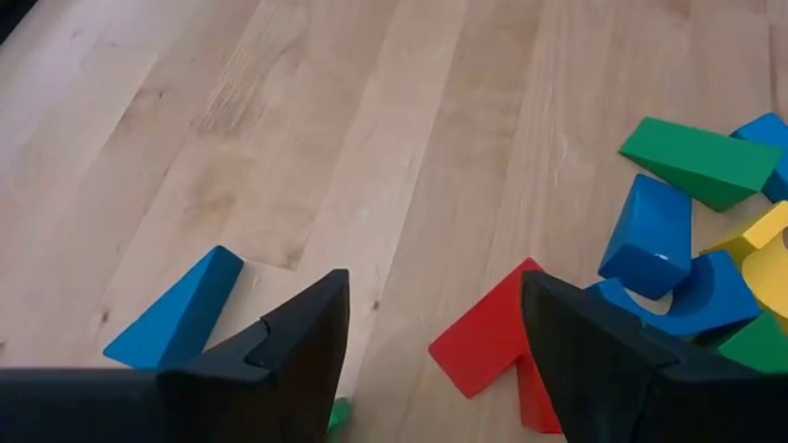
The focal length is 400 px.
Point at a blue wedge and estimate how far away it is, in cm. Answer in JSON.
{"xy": [179, 314], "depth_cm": 17.3}
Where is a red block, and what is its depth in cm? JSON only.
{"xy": [486, 351], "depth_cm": 18.1}
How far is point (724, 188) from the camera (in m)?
0.19
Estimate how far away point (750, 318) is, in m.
0.16
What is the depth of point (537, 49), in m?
0.25
